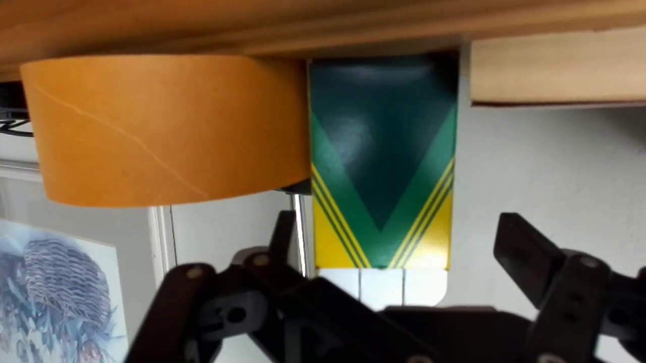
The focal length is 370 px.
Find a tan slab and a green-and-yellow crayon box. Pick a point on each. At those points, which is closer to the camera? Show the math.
Tan slab: pixel (559, 70), depth ~ 10.2 cm
Green-and-yellow crayon box: pixel (381, 166), depth ~ 14.4 cm
Compare the depths: 10.2 < 14.4
Answer: tan slab
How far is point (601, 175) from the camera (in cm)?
29.7
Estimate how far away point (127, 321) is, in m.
0.623
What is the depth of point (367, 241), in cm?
15.2
